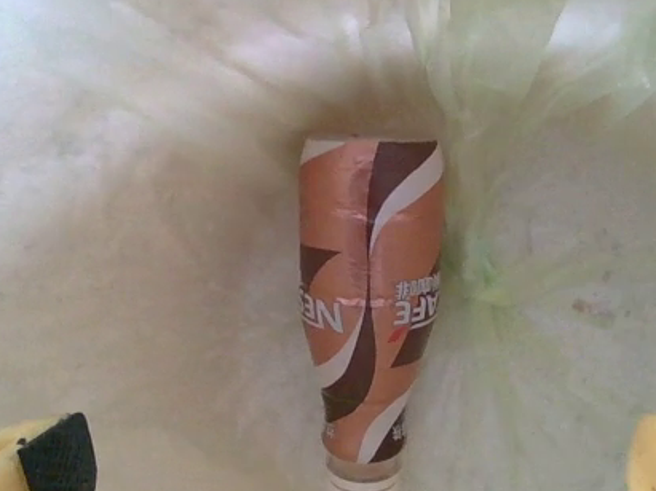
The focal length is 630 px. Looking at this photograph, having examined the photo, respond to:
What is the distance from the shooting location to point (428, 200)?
0.790 ft

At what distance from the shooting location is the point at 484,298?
277mm

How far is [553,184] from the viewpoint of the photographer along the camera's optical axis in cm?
26.0

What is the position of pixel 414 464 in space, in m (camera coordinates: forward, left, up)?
(0.288, -0.039, -0.099)

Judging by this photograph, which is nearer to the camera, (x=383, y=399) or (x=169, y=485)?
(x=169, y=485)

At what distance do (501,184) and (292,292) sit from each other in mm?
101

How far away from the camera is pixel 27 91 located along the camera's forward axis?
0.465 ft

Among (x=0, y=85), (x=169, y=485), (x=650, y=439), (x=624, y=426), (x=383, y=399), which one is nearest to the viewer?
(x=650, y=439)

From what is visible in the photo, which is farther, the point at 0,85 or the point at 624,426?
the point at 624,426

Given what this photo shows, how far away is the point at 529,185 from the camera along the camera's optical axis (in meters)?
0.26

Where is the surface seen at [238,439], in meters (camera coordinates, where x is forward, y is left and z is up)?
(0.270, 0.037, -0.081)

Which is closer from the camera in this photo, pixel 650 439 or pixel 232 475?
pixel 650 439

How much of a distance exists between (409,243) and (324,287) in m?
0.04

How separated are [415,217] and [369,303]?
3.7 cm

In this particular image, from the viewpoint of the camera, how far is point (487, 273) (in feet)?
0.90

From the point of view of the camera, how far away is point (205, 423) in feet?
0.84

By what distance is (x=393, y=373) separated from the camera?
0.825ft

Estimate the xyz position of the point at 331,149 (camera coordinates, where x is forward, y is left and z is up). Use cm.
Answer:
(23.4, -0.1, 3.6)

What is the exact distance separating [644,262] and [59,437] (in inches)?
9.77

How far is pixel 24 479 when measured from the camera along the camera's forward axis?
7.9 centimetres

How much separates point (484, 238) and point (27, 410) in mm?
182

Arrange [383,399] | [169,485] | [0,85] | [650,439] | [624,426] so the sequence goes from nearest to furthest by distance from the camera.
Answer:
1. [650,439]
2. [0,85]
3. [169,485]
4. [383,399]
5. [624,426]

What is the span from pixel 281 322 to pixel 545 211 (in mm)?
124
